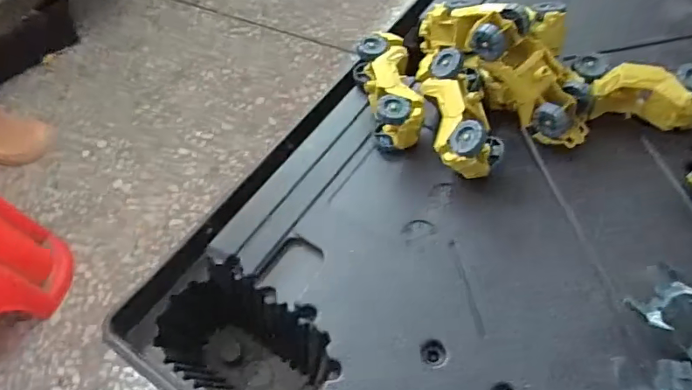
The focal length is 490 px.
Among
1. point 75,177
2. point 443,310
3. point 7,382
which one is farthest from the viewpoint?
point 75,177

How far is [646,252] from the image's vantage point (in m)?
0.457

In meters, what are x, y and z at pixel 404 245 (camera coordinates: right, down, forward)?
(0.062, 0.053, 0.524)

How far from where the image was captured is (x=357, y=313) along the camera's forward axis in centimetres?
48.4

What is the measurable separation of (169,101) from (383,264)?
54.6 centimetres

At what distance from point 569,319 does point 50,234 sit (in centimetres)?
67.1

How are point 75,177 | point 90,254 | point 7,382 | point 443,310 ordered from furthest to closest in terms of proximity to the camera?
1. point 75,177
2. point 90,254
3. point 7,382
4. point 443,310

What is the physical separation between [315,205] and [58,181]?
18.10 inches

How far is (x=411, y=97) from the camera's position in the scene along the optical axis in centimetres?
56.9

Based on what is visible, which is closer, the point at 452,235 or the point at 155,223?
the point at 452,235

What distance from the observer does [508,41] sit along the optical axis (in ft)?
1.819

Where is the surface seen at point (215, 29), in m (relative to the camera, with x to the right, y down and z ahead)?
(-0.254, -0.322, 0.962)

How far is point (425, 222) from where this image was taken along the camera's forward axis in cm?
53.7

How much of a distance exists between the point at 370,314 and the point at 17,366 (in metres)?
0.459

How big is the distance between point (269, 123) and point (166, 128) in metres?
0.174

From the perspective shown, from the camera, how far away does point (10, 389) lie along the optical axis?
1.954 feet

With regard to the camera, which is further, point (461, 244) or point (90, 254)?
point (90, 254)

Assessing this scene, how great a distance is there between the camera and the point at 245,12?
98.5 centimetres

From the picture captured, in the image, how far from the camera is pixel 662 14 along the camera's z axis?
0.718m

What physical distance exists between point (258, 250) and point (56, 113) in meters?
0.562

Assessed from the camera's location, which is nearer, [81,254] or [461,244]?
[461,244]

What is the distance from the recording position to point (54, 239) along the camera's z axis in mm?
697

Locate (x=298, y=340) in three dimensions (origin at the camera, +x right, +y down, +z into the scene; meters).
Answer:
(-0.057, 0.175, 0.597)
